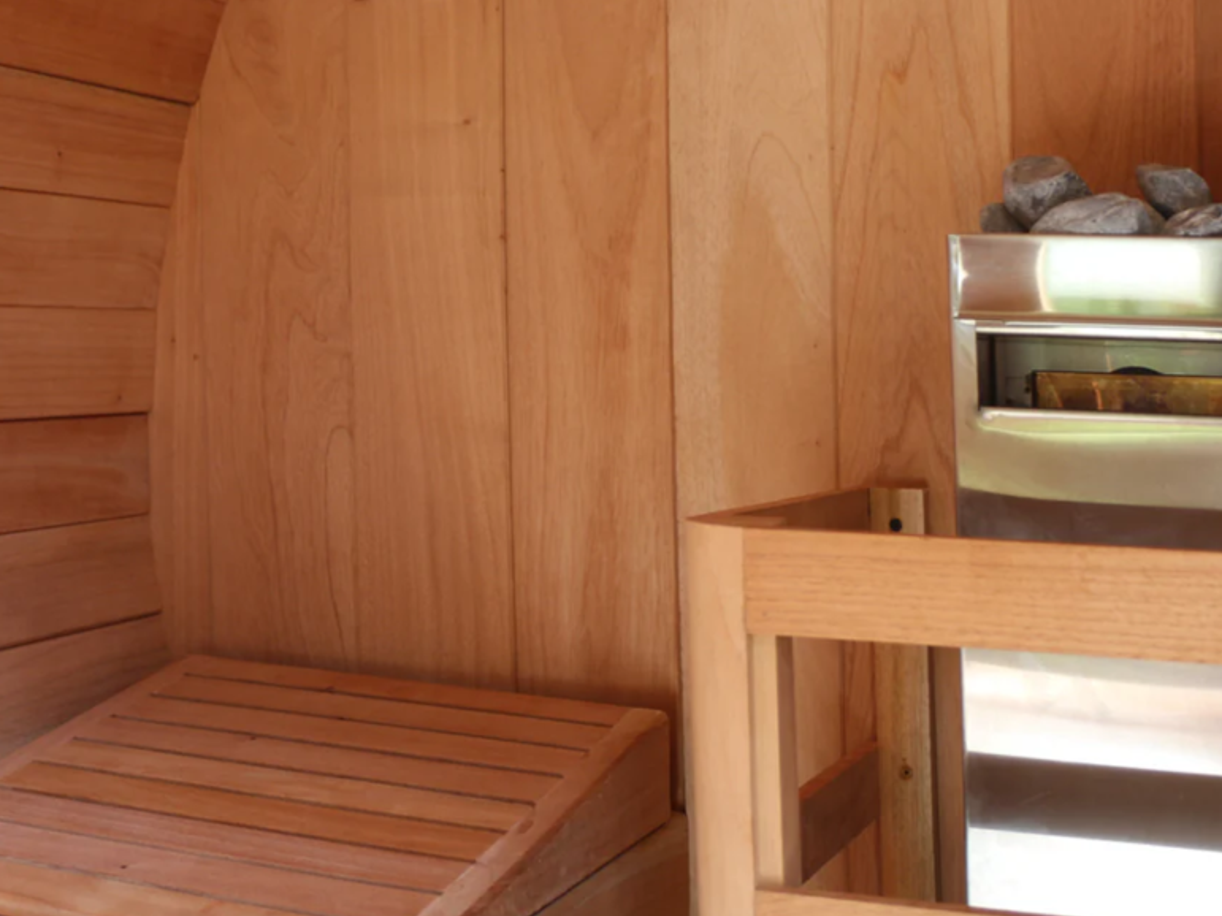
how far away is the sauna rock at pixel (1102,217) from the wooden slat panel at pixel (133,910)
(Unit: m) 0.717 m
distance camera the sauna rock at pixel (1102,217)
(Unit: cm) 161.6 cm
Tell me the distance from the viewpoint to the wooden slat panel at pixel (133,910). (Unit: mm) 1720 mm
